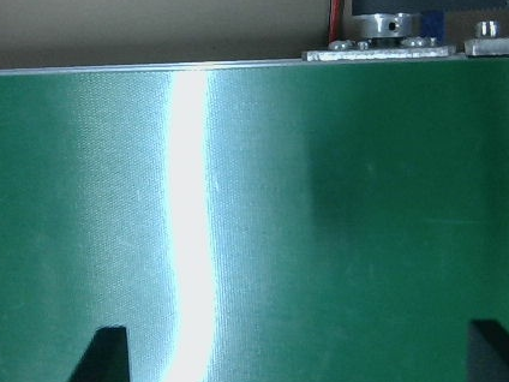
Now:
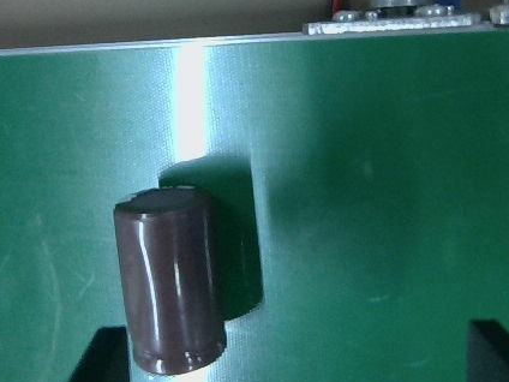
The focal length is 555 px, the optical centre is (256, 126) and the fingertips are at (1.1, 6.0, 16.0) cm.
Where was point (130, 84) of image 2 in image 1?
[140, 104]
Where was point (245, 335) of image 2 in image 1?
[243, 326]
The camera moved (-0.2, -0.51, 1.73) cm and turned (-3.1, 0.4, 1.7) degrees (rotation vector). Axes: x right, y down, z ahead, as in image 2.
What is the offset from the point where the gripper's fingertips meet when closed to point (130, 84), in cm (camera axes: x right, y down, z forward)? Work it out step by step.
In image 1: (140, 104)
Lens distortion: small
With the camera's turn undone = (140, 104) rotated by (3.1, -0.4, -1.7) degrees = (134, 77)
Shift in y = 77 − 84 = -7 px, too small to triangulate
Depth by eye ≈ 18.6 cm
Right of the camera = (x − centre x) × depth ÷ focal length = (130 − 256) × 18.6 ÷ 555 = -4.2 cm
Down from the camera = (y − centre y) × depth ÷ focal length = (84 − 126) × 18.6 ÷ 555 = -1.4 cm
Offset = (right, down, depth) − fingertips = (-4.2, -1.4, 18.6) − (1.1, 6.0, 16.0) = (-5.3, -7.4, 2.6) cm
Is that point where the fingertips would close? no
